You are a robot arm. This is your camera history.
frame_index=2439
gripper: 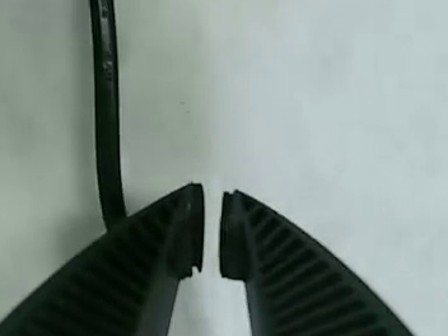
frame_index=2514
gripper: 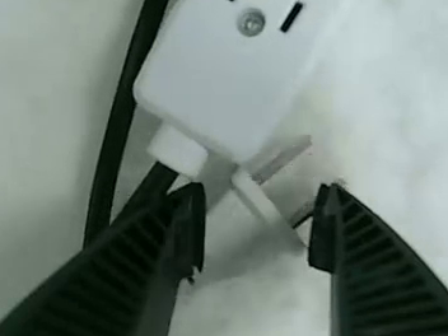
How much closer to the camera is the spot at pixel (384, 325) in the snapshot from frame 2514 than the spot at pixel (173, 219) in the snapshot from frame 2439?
2.8 cm
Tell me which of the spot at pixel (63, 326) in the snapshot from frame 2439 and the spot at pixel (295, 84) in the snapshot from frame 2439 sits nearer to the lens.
The spot at pixel (63, 326) in the snapshot from frame 2439
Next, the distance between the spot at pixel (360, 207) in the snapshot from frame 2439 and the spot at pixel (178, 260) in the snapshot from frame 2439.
5.3 cm
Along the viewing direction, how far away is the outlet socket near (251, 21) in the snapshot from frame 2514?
11.9 cm
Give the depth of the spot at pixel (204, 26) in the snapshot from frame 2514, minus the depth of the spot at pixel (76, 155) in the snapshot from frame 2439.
-2.5 cm
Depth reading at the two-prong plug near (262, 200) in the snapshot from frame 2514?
13.4 cm
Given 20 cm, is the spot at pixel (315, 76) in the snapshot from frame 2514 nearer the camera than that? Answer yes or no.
Yes
